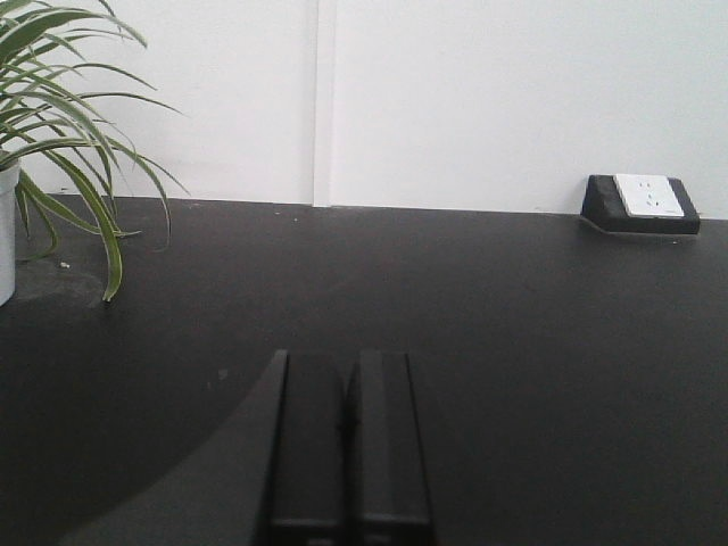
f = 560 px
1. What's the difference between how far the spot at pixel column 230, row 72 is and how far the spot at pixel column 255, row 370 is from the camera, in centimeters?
36.7 centimetres
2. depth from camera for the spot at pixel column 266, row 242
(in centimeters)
71.6 centimetres
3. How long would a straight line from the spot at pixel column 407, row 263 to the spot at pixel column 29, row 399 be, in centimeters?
41.8 centimetres
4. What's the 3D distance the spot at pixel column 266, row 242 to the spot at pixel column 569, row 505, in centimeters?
47.7 centimetres
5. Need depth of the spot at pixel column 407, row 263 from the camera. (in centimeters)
68.1 centimetres
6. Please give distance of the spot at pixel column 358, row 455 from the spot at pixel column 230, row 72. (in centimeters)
80.5 centimetres
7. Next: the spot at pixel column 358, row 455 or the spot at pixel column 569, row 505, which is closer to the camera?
The spot at pixel column 358, row 455
